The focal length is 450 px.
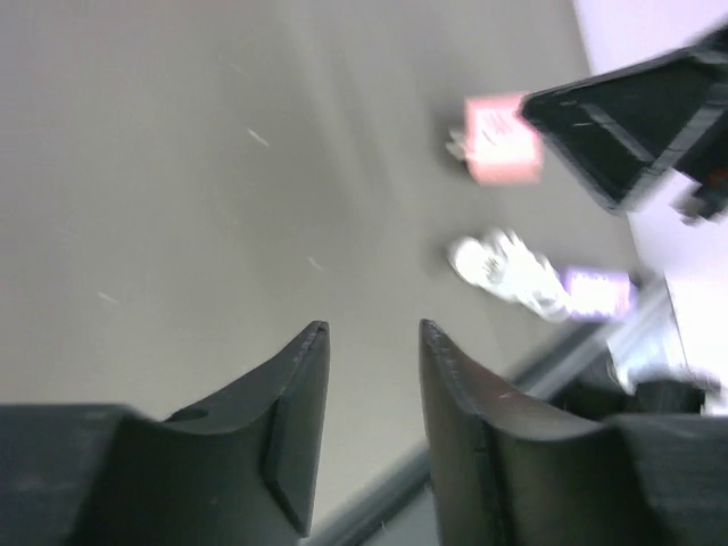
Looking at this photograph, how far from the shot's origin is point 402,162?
0.419 m

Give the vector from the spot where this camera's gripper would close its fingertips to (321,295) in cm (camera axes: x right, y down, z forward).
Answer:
(-4.1, -0.2, 21.5)

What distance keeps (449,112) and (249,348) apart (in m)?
0.309

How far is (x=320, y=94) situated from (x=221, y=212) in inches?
5.31

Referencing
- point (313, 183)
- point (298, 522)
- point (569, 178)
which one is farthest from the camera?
point (569, 178)

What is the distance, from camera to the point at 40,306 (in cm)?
26.1

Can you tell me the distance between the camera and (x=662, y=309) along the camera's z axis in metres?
0.680

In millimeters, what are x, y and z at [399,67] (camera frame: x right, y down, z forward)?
(29, -198, 424)

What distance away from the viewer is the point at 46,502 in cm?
3.0

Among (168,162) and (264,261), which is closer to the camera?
(168,162)

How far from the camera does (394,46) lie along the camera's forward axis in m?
0.422

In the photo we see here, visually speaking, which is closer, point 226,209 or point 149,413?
point 149,413

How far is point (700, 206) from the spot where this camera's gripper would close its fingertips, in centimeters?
15.8

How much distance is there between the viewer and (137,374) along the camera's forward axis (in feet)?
0.943

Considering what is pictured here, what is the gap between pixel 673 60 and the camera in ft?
0.561

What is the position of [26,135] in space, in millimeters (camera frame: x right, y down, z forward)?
(-205, -82, 262)

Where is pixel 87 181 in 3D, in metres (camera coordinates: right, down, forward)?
(-0.179, -0.058, 0.278)

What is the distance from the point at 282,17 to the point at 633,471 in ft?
1.334

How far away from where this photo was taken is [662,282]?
27.46 inches

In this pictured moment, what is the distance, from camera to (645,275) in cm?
68.5

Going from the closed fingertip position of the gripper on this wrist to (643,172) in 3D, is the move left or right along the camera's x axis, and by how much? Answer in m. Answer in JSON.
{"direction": "right", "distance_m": 0.114}

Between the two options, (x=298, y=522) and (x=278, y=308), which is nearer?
(x=298, y=522)

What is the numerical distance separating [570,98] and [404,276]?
0.230m

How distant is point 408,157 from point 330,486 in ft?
0.980

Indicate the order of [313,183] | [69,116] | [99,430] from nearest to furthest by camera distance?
[99,430], [69,116], [313,183]

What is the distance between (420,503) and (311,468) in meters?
0.345

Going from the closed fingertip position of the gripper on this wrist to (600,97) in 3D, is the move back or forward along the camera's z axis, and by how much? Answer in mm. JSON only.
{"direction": "forward", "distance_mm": 48}
